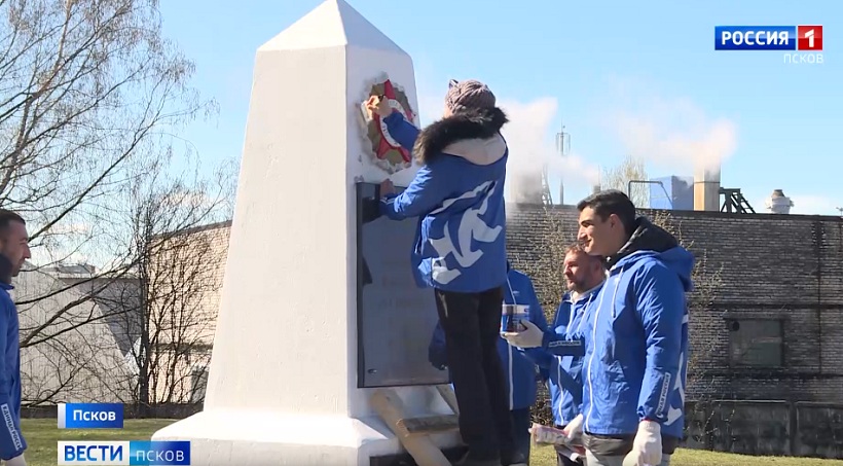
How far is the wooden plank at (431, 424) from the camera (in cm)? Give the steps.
Edges: (396, 424), (458, 417)
True span ≈ 30.8 cm
Span in pixels = sqrt((458 - 396)^2 + (424 - 417)^2) = 62 px
Focal length ≈ 1120 px
Distance = focal length * true span / span in pixels = 1120 * 30.8 / 62 = 556.4 cm
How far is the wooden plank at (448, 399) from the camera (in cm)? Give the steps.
Edges: (442, 384), (458, 414)
True span ≈ 18.2 cm
Span in pixels = sqrt((458 - 442)^2 + (414 - 384)^2) = 34 px
Distance = focal length * true span / span in pixels = 1120 * 18.2 / 34 = 599.5 cm
